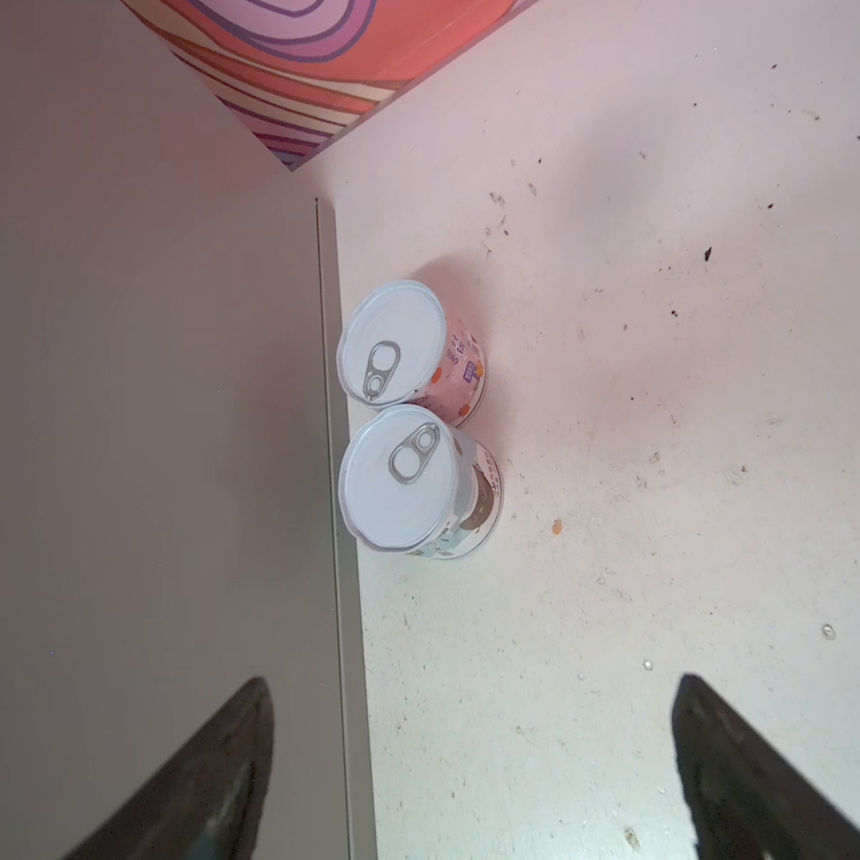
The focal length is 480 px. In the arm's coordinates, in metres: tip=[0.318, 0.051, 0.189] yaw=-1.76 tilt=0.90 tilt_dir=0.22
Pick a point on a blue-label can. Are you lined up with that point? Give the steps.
Blue-label can: pixel (398, 476)
Where the gripper would land if it went straight down: (614, 644)
Error right in the picture ≈ -0.093 m
Error up in the picture ≈ 0.079 m
Picture right, in the arm's axes = (cos(yaw), sin(yaw)) = (cos(-1.76), sin(-1.76)) = (-0.188, -0.982)
Picture up, in the arm's axes = (-sin(yaw), cos(yaw)) = (0.982, -0.188)
Move = error right × picture right + error up × picture up = -0.093 × (-0.188, -0.982) + 0.079 × (0.982, -0.188) = (0.095, 0.076) m
Goal = tip + move = (0.318, 0.051) + (0.095, 0.076) = (0.413, 0.127) m
Distance to move = √(0.095² + 0.076²) = 0.122 m
Lined up (within 0.02 m)? 0.122 ≥ 0.02, so no
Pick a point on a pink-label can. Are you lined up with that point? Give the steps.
Pink-label can: pixel (393, 342)
Where the gripper would land if it went straight down: (614, 644)
Error right in the picture ≈ -0.100 m
Error up in the picture ≈ 0.155 m
Picture right, in the arm's axes = (cos(yaw), sin(yaw)) = (cos(-1.76), sin(-1.76)) = (-0.188, -0.982)
Picture up, in the arm's axes = (-sin(yaw), cos(yaw)) = (0.982, -0.188)
Move = error right × picture right + error up × picture up = -0.100 × (-0.188, -0.982) + 0.155 × (0.982, -0.188) = (0.171, 0.069) m
Goal = tip + move = (0.318, 0.051) + (0.171, 0.069) = (0.489, 0.120) m
Distance to move = √(0.171² + 0.069²) = 0.184 m
Lined up (within 0.02 m)? 0.184 ≥ 0.02, so no
